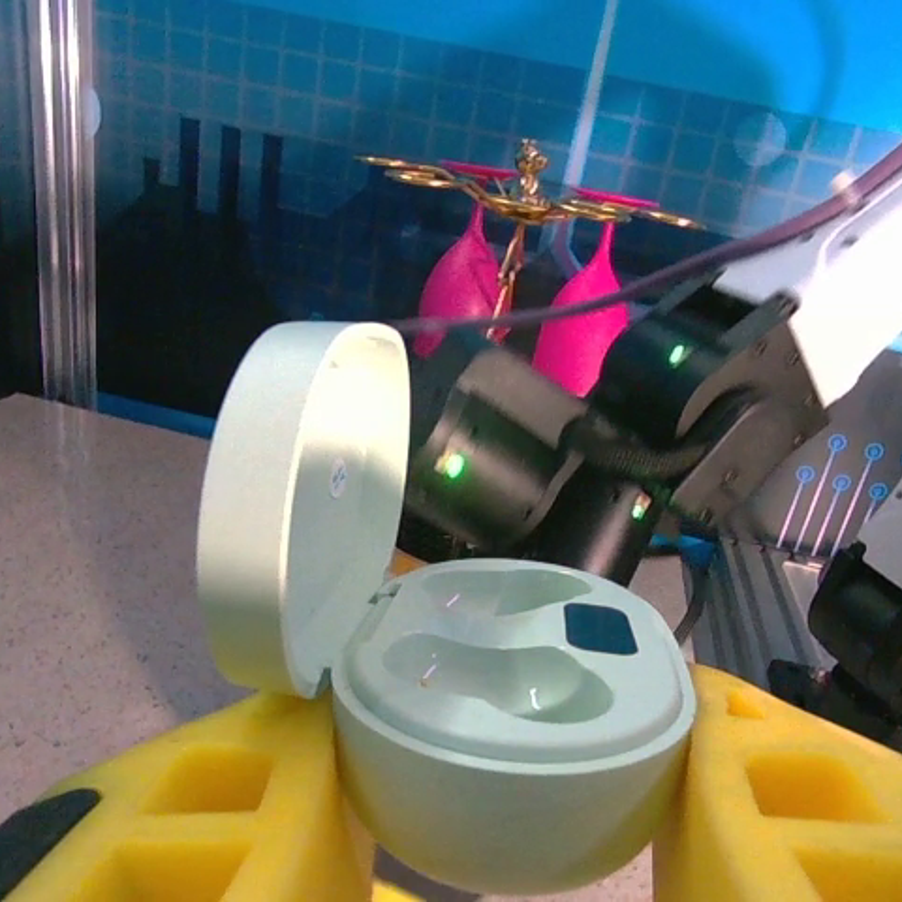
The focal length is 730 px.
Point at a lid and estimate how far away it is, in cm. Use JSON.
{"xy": [333, 527], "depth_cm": 8.7}
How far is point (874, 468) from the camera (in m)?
0.716
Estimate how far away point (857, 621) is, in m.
0.412
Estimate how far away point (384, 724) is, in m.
0.068
